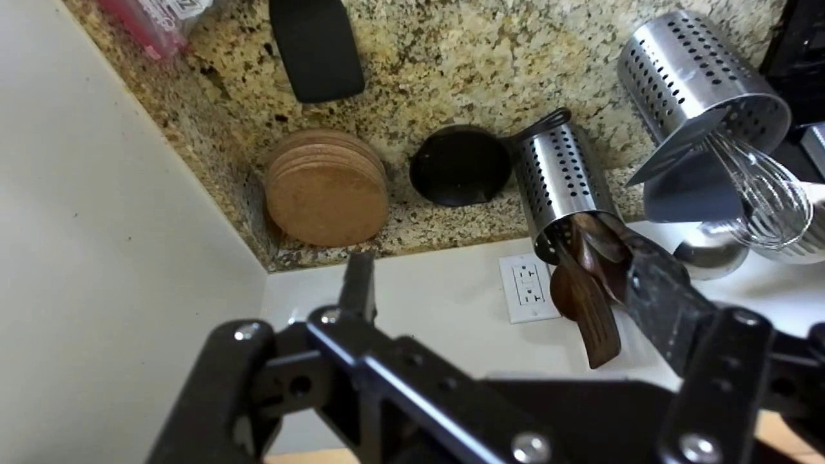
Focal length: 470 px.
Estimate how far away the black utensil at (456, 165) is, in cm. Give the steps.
Actual size ≈ 15.5 cm
Endpoints: (410, 165), (510, 165)
Size in pixels = 510 - 410 = 100 px
Distance from the camera = focal length × actual size / size in pixels = 470 × 15.5 / 100 = 72.8 cm
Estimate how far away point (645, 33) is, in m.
0.585
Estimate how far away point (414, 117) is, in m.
0.693
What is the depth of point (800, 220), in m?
0.490
